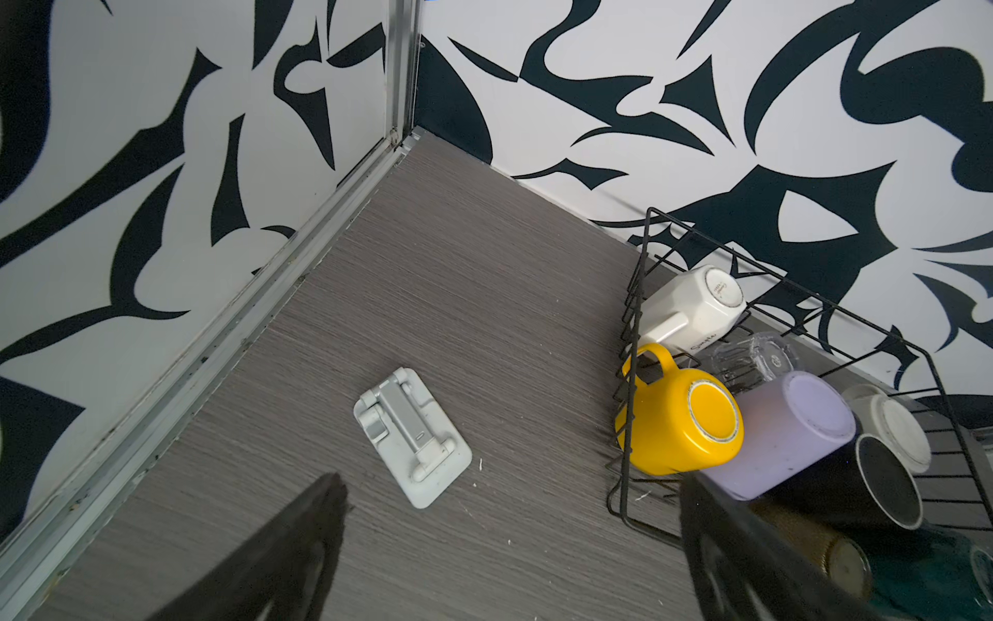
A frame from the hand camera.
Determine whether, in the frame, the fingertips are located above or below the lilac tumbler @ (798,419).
Below
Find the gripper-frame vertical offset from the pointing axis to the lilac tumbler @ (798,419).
12.9 centimetres down
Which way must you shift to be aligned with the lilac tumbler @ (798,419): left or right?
Right
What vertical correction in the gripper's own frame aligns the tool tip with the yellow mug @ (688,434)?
14.4 centimetres down
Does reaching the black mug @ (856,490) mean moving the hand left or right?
Right
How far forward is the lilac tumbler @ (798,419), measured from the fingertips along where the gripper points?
15.2 centimetres
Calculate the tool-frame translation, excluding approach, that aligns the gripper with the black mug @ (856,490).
33.0 centimetres right and 21.2 centimetres down
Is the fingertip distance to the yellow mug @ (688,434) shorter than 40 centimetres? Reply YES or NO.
YES
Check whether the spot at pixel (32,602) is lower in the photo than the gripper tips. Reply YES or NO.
YES
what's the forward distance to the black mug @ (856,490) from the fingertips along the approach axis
15.0 centimetres
